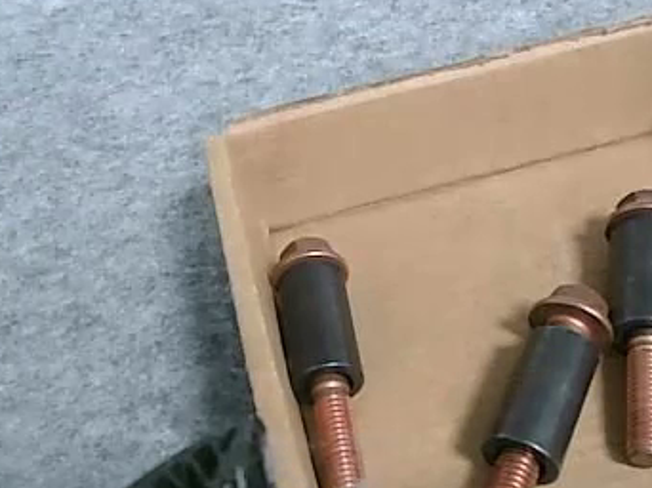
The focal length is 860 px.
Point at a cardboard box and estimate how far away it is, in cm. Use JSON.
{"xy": [466, 183], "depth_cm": 26.1}
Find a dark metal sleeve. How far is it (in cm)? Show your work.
Position in the image: (559, 361)
Endpoints: (512, 387), (577, 414)
Size in the image = sqrt((577 - 512)^2 + (414 - 387)^2) = 70 px
Actual size ≈ 1.5 cm
Distance = focal length * actual size / size in the image = 860 * 1.5 / 70 = 18.4 cm
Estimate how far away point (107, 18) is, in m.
0.35
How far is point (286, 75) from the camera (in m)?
0.31
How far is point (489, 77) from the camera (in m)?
0.24
